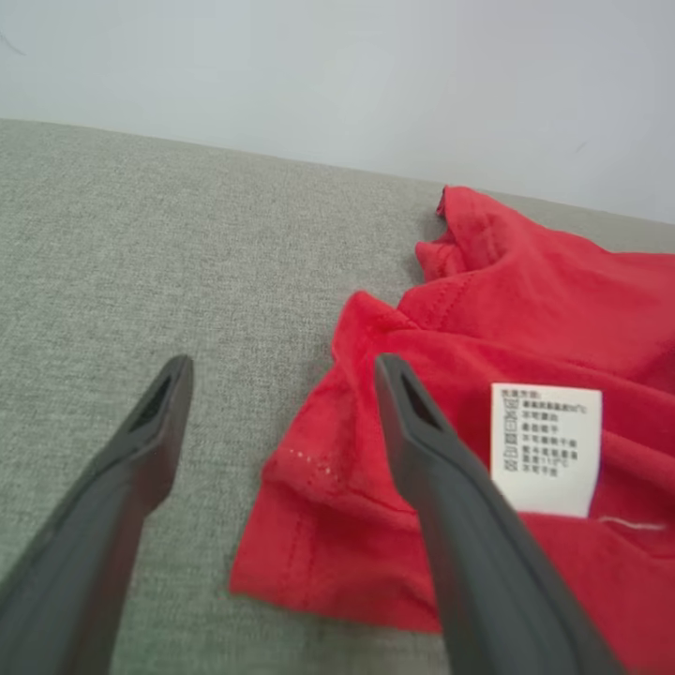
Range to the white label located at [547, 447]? 4.4 in.
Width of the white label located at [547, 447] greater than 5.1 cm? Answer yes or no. No.
